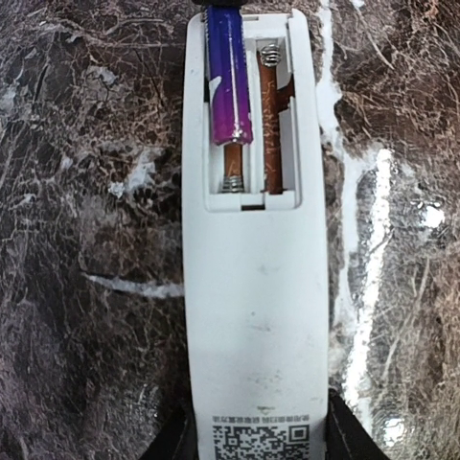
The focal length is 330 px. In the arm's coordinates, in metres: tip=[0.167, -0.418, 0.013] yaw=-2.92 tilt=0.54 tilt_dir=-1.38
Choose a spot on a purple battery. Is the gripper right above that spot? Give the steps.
Purple battery: pixel (231, 125)
Going straight down, the gripper lands at: (262, 405)
Error right in the picture ≈ -0.007 m
Error up in the picture ≈ 0.077 m
Picture right, in the arm's axes = (cos(yaw), sin(yaw)) = (cos(-2.92), sin(-2.92)) = (-0.976, -0.220)
Picture up, in the arm's axes = (-sin(yaw), cos(yaw)) = (0.220, -0.976)
Move = error right × picture right + error up × picture up = -0.007 × (-0.976, -0.220) + 0.077 × (0.220, -0.976) = (0.024, -0.074) m
Target = tip + move = (0.167, -0.418) + (0.024, -0.074) = (0.191, -0.492) m
Length of the move = √(0.024² + (-0.074)²) = 0.078 m
Lined up (within 0.02 m)? 0.078 ≥ 0.02, so no
